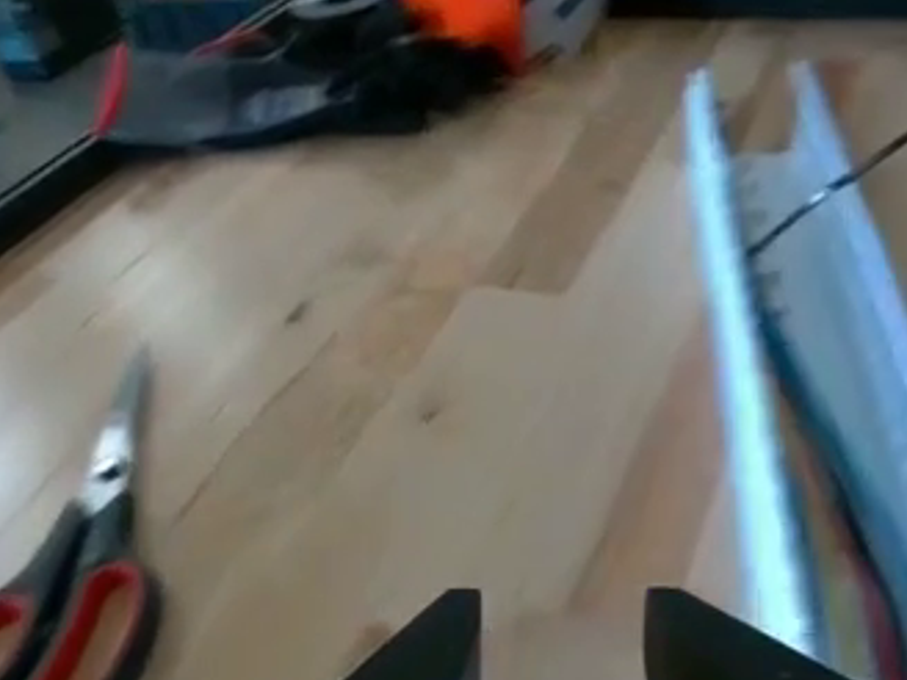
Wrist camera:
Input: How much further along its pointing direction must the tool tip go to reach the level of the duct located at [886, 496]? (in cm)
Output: About 17.1 cm.
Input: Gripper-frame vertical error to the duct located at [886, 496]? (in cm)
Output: The gripper's vertical error to the duct located at [886, 496], expressed in its own frame, is 4.9 cm down.
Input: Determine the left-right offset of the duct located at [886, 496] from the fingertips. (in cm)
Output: 12.1 cm right, roughly.
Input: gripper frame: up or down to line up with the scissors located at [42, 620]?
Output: In the tool frame, the vertical direction toward the scissors located at [42, 620] is down.
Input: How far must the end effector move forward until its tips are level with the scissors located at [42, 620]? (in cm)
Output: 15.9 cm in the pointing direction.
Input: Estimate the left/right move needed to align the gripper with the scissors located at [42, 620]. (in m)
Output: 0.151 m left to line up with the scissors located at [42, 620].
